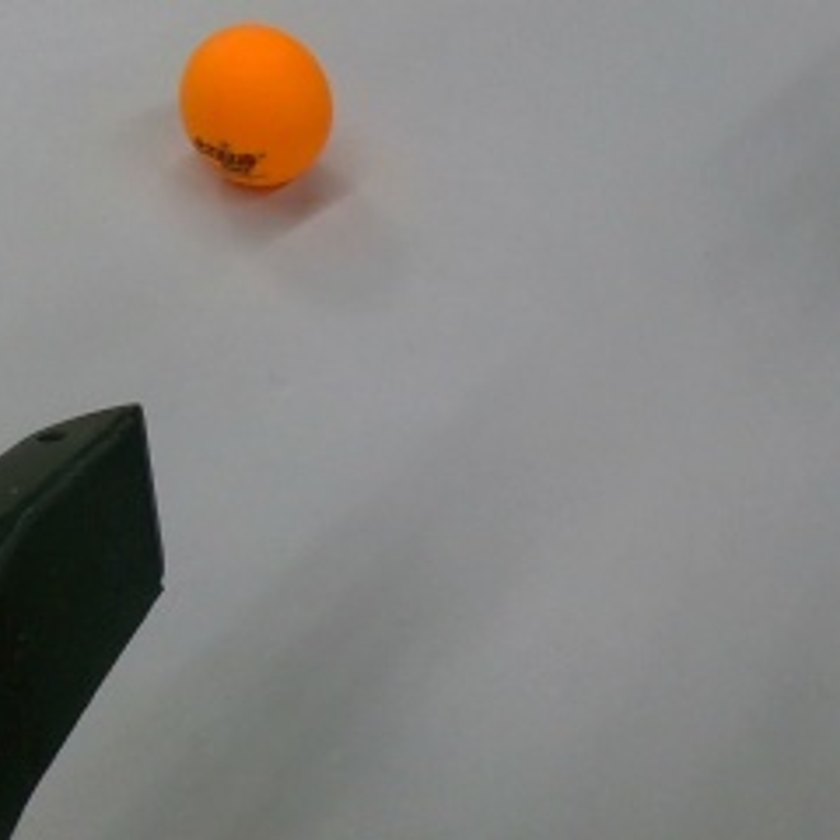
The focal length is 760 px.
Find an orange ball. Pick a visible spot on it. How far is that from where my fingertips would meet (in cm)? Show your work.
Where the fingertips would meet: at (519, 433), depth: about 11.2 cm
Orange ball: at (253, 85), depth: about 18.8 cm
Forward = object depth - fingertip depth = 18.8 - 11.2 = 7.6 cm
Right of the fingertips: about -5.9 cm
Down from the fingertips: about -8.5 cm
Distance = sqrt(forward^2 + right^2 + down^2) = sqrt(7.6^2 + (-5.9)^2 + (-8.5)^2) = 12.8 cm
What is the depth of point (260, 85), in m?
0.188
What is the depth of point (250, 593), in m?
0.160
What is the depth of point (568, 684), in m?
0.162
